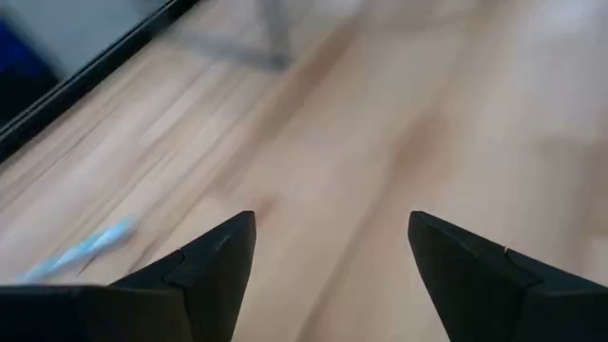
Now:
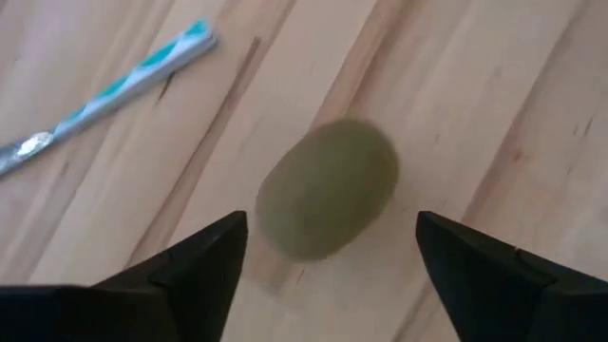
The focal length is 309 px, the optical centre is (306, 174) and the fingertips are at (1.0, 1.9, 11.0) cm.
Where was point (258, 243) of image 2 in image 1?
out of view
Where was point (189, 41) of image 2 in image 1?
[113, 233]
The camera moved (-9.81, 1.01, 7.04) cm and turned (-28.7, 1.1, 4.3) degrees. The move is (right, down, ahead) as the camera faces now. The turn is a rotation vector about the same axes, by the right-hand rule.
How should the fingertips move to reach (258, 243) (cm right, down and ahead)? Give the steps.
In image 1: out of view, so can't triangulate
Estimated depth: about 17.1 cm
Right of the camera = (x - centre x) * depth / focal length = (258 - 306) * 17.1 / 309 = -2.7 cm
Down from the camera = (y - centre y) * depth / focal length = (243 - 174) * 17.1 / 309 = 3.8 cm
Offset = (right, down, depth) - fingertips = (-2.7, 3.8, 17.1) - (1.0, 1.9, 11.0) = (-3.7, 1.9, 6.1) cm
Would the fingertips close on that exact spot? no
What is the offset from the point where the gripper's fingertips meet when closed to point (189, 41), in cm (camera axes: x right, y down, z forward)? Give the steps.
In image 1: (113, 233)
Lens distortion: small
Without the rotation = (113, 233) rotated by (28.7, -1.1, -4.3) degrees = (100, 90)
Parallax in x = 100 - 189 = -89 px
Pixels from centre = 100 - 306 = -206 px
Depth = (focal length * move right - pixels from centre * move ahead) / parallax = (309 * (-9.81) - (-206) * 7.04) / (-89) = (-3031.29 - (-1450.24)) / (-89) = -1581.05 / (-89) = 17.8 cm
Right of the camera = (x - centre x) * depth / focal length = (189 - 306) * 17.8 / 309 = -6.7 cm
Down from the camera = (y - centre y) * depth / focal length = (41 - 174) * 17.8 / 309 = -7.7 cm
Offset = (right, down, depth) - fingertips = (-6.7, -7.7, 17.8) - (1.0, 1.9, 11.0) = (-7.7, -9.6, 6.8) cm
Would the fingertips close on that exact spot? no
